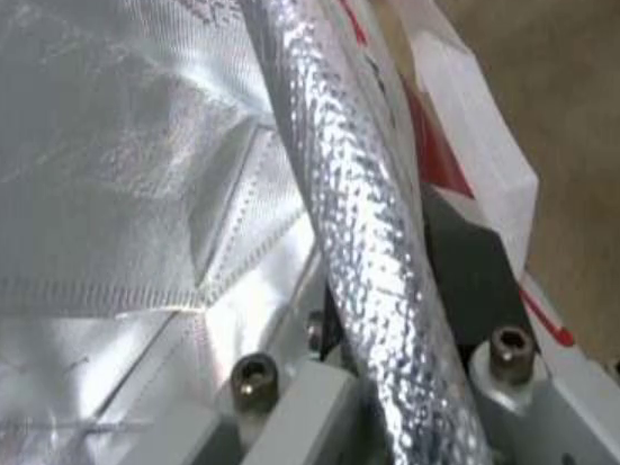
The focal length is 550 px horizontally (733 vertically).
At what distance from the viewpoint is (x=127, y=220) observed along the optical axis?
241 mm

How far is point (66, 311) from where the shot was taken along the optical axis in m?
0.24

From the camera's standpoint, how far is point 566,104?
982 millimetres

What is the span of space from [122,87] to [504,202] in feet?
0.52

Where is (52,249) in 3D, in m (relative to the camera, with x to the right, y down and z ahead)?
(-0.106, 0.005, 0.235)

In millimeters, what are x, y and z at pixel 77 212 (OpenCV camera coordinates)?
(-97, -7, 237)

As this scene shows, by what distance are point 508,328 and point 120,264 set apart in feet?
0.61

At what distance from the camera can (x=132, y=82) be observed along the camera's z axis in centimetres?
23.2

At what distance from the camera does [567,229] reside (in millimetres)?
855

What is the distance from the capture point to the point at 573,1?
1.11 meters

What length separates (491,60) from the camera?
1106mm

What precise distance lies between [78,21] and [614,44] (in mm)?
1071

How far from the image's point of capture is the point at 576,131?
0.94m

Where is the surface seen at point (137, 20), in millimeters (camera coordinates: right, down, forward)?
(-68, -63, 219)

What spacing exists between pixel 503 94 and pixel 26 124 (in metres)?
0.98

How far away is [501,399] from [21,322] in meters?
0.21

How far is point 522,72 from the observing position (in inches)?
41.74
